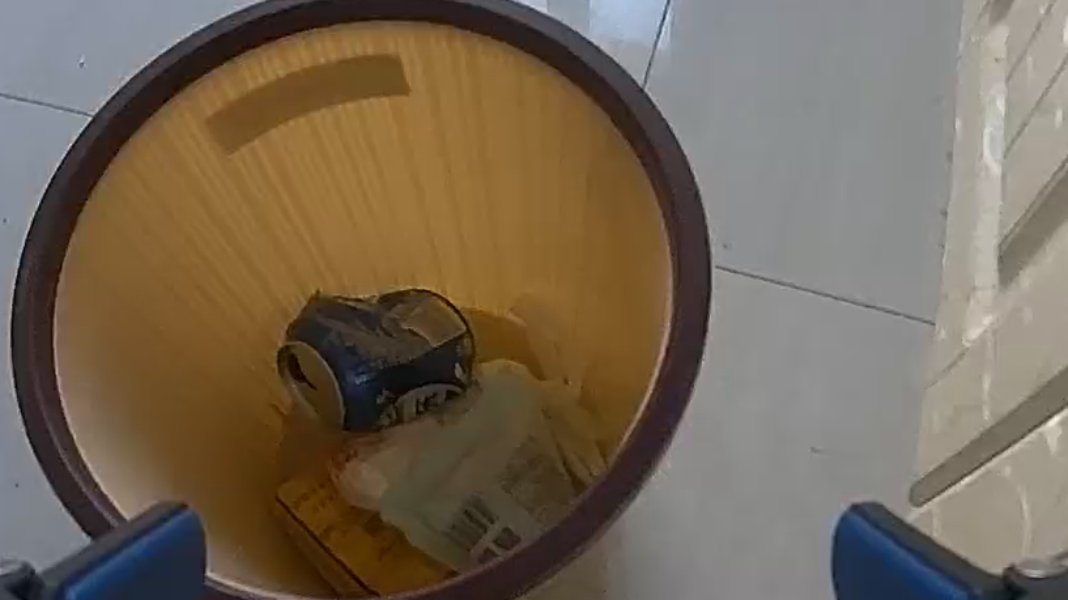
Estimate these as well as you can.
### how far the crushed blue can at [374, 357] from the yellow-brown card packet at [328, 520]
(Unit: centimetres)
9.4cm.

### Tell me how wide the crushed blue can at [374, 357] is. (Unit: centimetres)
10.9cm.

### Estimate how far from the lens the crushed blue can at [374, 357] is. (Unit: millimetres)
502mm.

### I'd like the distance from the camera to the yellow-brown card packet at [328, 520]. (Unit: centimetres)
50.7cm.

